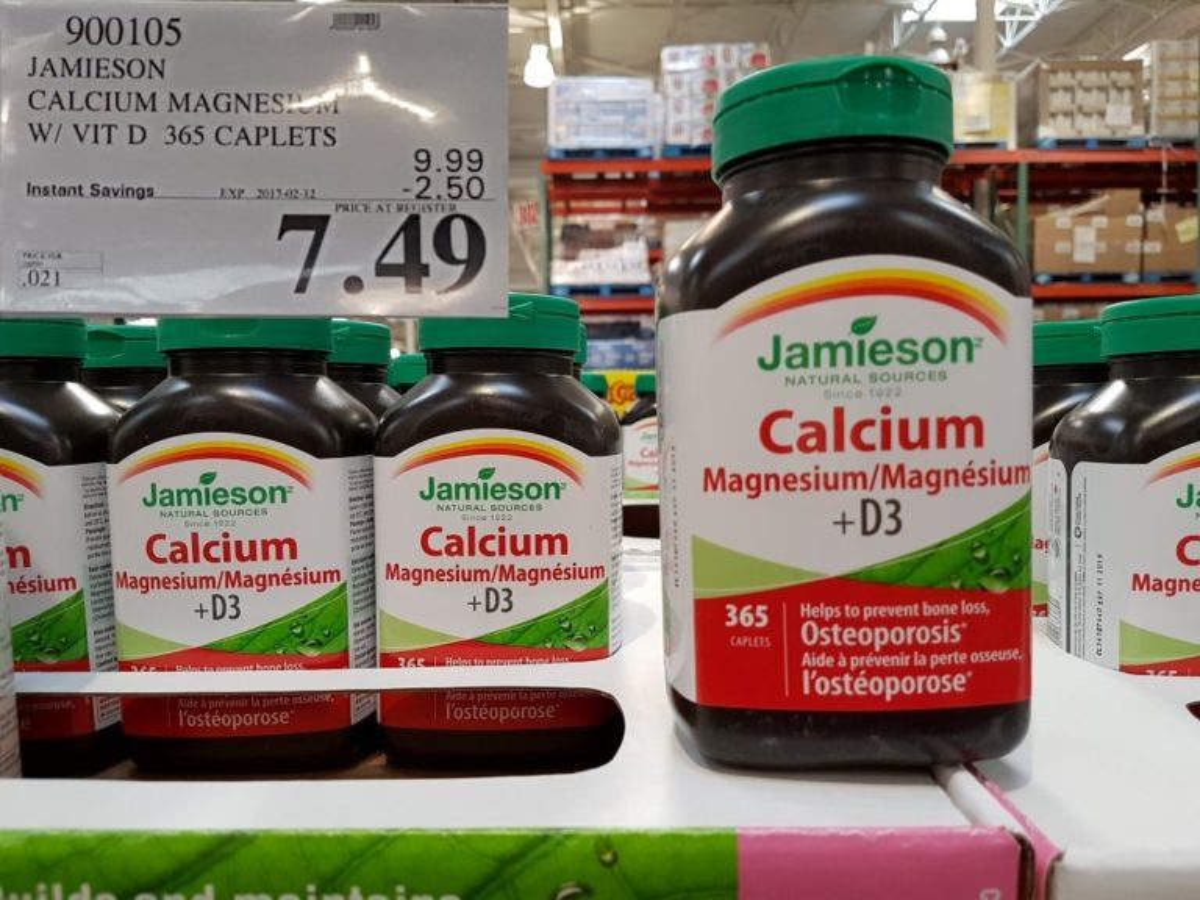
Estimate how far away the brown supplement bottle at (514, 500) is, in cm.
34.5
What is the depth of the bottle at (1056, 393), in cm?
42.3
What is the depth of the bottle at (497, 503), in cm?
34.5
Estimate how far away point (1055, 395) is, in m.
0.387
